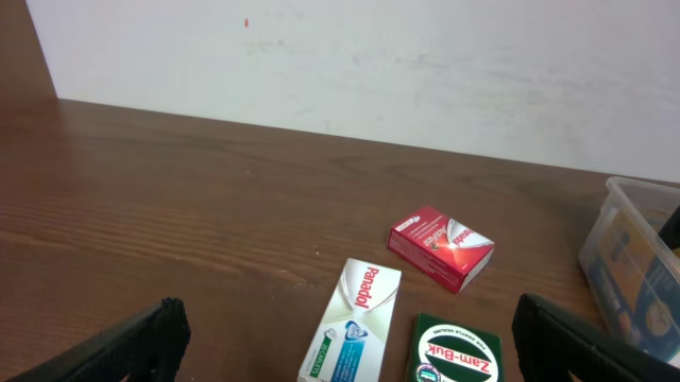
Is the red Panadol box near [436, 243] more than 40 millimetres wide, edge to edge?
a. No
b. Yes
b. Yes
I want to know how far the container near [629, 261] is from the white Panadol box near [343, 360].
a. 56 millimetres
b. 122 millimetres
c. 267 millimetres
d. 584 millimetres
c. 267 millimetres
